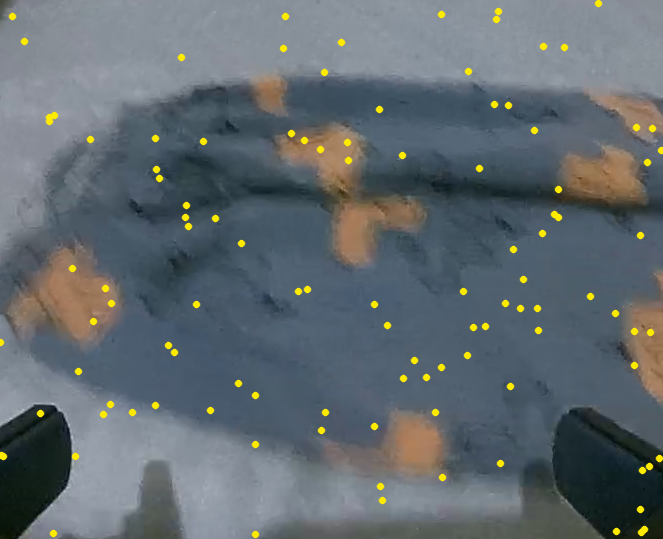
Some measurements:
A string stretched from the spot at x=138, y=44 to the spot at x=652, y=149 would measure 0.354 m.
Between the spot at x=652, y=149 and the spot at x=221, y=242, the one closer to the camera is the spot at x=221, y=242.
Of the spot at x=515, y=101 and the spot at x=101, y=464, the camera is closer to the spot at x=101, y=464.
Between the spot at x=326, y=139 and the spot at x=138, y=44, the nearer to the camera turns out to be the spot at x=326, y=139.
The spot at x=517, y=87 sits 0.461 m from the camera.
